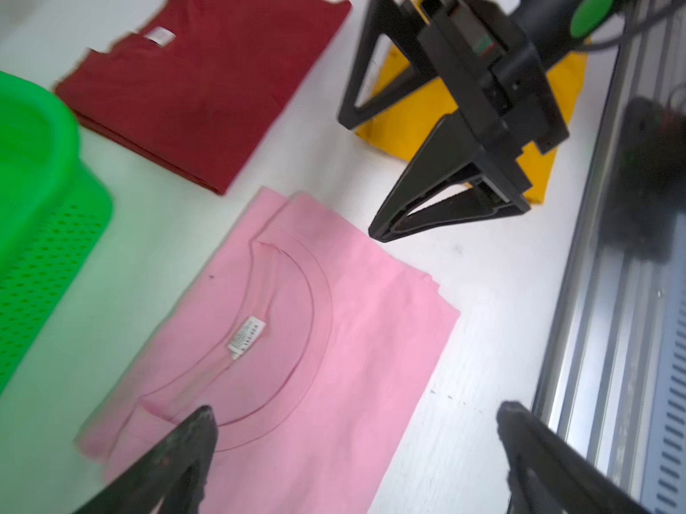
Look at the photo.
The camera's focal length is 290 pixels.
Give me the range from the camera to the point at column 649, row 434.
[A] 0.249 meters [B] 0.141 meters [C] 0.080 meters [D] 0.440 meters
A
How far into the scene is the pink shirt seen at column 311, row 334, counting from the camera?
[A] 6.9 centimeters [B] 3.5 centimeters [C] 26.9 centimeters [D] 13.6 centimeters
C
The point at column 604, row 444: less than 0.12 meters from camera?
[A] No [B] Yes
A
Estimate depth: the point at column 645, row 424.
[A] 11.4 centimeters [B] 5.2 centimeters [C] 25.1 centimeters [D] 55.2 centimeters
C
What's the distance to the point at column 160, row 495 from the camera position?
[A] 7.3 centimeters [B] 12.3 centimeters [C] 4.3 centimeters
A
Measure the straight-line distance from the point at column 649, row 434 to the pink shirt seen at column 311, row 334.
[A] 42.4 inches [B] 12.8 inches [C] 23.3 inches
B
